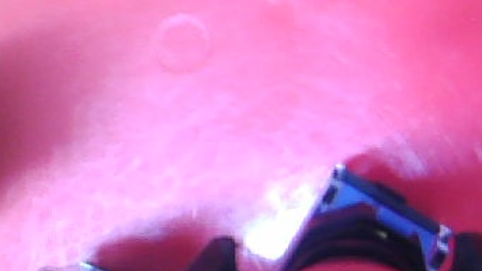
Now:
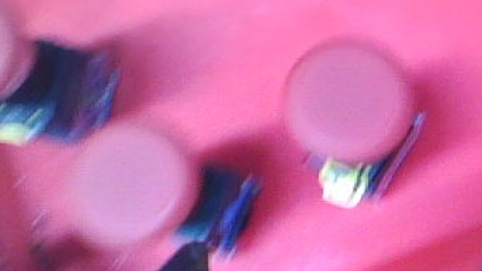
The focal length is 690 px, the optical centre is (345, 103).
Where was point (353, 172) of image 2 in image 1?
out of view
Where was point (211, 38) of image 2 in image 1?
[107, 67]
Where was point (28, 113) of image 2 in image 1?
out of view
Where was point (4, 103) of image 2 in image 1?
out of view
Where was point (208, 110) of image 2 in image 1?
[109, 183]
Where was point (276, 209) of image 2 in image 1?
out of view
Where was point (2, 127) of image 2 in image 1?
out of view
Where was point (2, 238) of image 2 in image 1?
out of view
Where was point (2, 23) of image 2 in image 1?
out of view
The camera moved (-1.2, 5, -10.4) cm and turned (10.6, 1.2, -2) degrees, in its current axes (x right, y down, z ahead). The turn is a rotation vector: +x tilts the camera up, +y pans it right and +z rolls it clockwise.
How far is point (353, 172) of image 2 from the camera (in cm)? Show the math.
Same point in image 1: out of view, so can't triangulate
Depth by eye ~ 22.9 cm
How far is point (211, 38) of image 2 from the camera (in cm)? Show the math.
Same point in image 1: (107, 67)
Lens distortion: small
Corrected for the turn = (107, 67) rotated by (-10.6, -1.2, 2) degrees = (88, 187)
Disparity in y = 187 - 38 = 149 px
Pixels from centre = 187 - 103 = 84 px
Depth = (focal length * move down - pixels from centre * move ahead) / disparity = (690 * 5 - 84 * (-10.4)) / 149 = (3450 - (-873.6)) / 149 = 4323.6 / 149 = 29.0 cm
